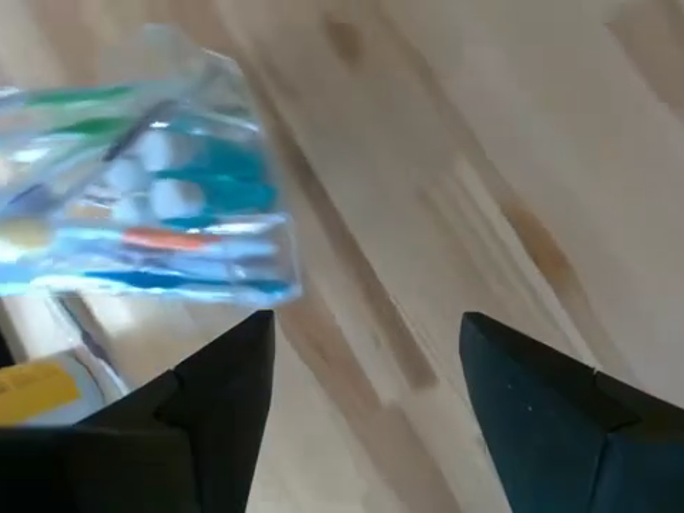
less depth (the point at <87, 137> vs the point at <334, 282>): The point at <87, 137>
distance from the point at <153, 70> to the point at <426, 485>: 0.377m
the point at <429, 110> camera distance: 0.287m
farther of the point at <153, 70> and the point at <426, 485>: The point at <153, 70>
